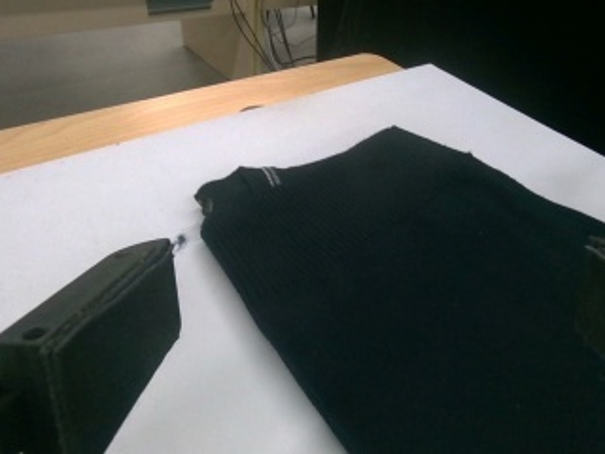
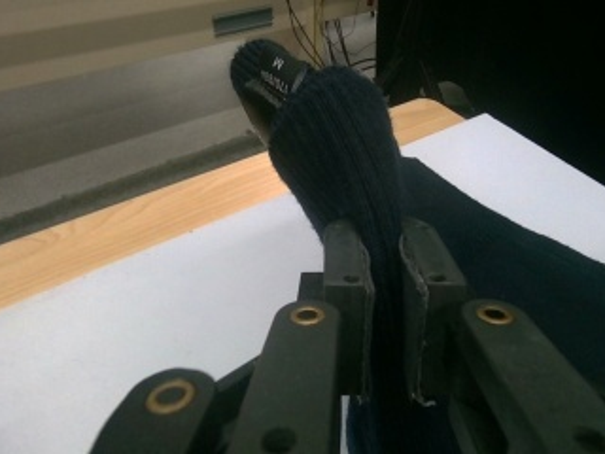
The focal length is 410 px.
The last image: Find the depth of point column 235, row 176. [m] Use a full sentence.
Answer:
The camera sees point column 235, row 176 at a depth of 0.464 m.
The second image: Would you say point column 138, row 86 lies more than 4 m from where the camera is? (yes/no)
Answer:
No
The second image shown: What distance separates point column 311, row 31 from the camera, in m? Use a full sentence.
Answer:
Point column 311, row 31 has a depth from the camera of 1.516 m.
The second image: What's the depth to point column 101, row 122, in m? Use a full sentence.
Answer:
The distance between the lens and point column 101, row 122 is 1.638 m.
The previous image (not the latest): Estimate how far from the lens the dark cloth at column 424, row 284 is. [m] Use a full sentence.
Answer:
The distance between the lens and the dark cloth at column 424, row 284 is 0.244 m.
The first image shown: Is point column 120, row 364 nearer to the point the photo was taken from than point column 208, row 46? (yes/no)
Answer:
Yes
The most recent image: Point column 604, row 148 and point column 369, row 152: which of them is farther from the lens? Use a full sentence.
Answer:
Comparing point column 604, row 148 with point column 369, row 152, the object at greater depth is point column 604, row 148.
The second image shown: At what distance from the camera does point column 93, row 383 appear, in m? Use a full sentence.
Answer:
Point column 93, row 383 appears at a camera distance of 0.285 m.
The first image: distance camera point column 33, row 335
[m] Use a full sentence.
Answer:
The picture puts point column 33, row 335 at a depth of 0.061 m.
